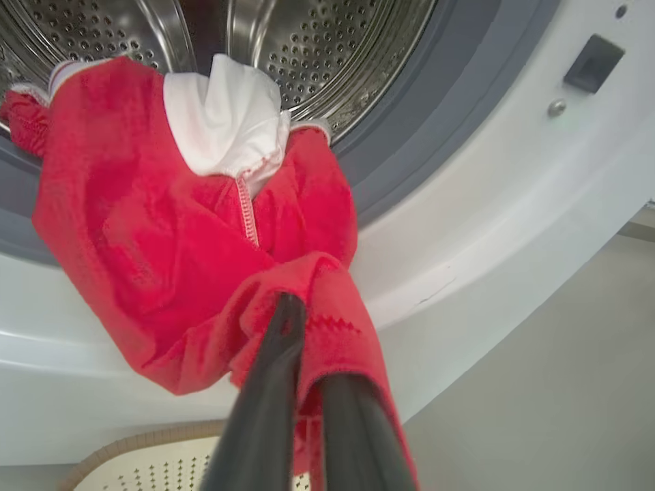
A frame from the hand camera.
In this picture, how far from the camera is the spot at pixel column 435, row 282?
9.1 inches

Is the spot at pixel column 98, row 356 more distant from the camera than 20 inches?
no

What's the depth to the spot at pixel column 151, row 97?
8.1 inches

